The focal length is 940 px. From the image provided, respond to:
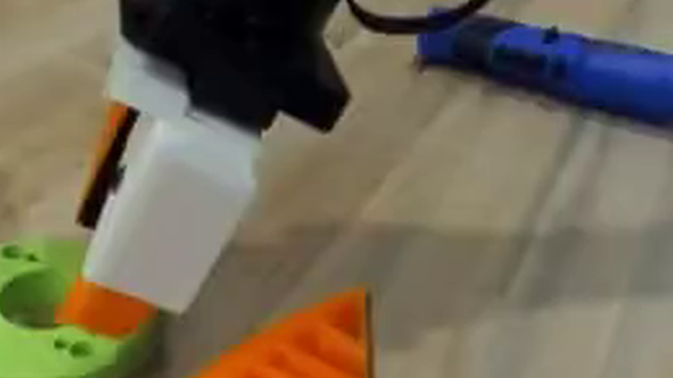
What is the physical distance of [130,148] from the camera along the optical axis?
304mm

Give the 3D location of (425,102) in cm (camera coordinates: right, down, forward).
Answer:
(5.9, -5.6, 62.9)

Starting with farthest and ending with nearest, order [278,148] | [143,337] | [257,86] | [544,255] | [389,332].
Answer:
[278,148] > [544,255] > [389,332] > [143,337] > [257,86]

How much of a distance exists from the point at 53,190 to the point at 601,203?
1.006 ft

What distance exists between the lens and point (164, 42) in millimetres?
279

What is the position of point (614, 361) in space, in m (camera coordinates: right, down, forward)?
(0.131, 0.081, 0.431)

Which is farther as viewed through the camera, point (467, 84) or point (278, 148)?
point (467, 84)

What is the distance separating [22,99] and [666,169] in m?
0.39

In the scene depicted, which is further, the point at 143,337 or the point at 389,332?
the point at 389,332

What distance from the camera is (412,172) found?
0.55 meters

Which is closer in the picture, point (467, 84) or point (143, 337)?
point (143, 337)

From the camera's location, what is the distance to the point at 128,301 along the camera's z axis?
1.077ft

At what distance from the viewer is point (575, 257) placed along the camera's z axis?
498 mm

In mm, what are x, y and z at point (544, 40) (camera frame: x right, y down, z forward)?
(142, -100, 646)

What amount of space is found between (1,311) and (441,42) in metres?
0.38

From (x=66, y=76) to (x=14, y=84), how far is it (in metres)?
0.03

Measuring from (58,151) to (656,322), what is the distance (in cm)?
32.4

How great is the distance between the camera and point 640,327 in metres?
0.45

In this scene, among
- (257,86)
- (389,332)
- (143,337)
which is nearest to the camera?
(257,86)

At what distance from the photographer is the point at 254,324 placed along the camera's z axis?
0.42 m

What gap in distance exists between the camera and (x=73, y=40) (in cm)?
62.5

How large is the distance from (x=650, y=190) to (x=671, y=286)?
0.10m

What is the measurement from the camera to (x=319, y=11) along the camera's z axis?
11.73 inches
